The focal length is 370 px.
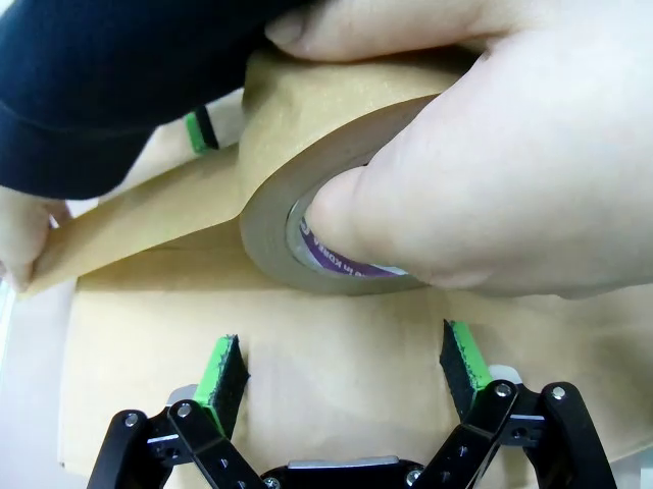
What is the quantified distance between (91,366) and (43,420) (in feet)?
0.64

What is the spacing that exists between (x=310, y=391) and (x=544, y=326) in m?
0.10

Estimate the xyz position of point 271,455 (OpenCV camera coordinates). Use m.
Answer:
(-0.022, 0.083, 0.134)

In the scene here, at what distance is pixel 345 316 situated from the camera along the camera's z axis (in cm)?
15.4

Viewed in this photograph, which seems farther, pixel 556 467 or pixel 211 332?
pixel 211 332

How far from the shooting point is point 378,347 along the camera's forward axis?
146 millimetres

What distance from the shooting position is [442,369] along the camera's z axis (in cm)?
13.3

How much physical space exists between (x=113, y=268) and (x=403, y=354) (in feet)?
0.50

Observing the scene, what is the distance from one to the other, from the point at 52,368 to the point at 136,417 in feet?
0.88

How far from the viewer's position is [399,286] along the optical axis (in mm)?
163

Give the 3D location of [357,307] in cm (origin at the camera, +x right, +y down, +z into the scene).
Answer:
(1.4, 2.3, 15.6)

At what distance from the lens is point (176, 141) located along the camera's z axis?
0.22 m

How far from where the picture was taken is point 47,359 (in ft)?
0.88

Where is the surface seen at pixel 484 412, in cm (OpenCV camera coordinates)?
(4.1, 4.2, 8.5)

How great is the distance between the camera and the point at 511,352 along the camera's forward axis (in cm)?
13.1

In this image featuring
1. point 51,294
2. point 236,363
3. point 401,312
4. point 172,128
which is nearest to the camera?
point 236,363

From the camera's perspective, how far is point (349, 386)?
13.9 cm

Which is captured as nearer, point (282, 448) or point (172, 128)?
point (282, 448)

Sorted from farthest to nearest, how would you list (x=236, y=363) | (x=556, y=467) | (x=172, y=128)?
1. (x=172, y=128)
2. (x=236, y=363)
3. (x=556, y=467)

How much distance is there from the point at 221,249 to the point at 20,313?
29.7 centimetres

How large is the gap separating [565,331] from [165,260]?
0.625 feet

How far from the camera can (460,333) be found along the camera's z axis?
0.393 ft

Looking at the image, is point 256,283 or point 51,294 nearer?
point 256,283
